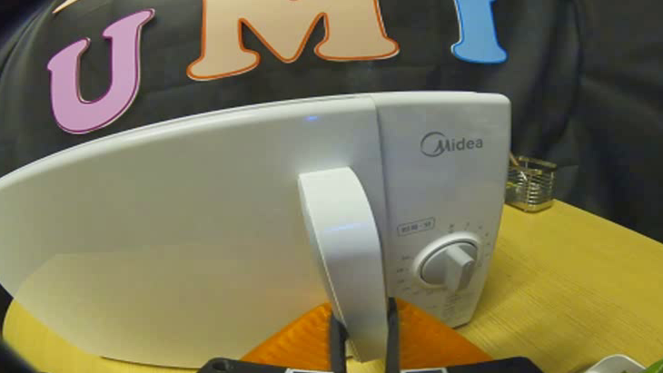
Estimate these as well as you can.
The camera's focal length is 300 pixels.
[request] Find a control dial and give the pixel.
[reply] (450, 264)
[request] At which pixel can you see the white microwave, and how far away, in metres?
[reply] (177, 230), 0.11 m
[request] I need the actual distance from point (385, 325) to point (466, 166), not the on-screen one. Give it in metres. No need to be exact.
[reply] 0.09
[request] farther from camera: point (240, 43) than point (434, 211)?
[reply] Yep
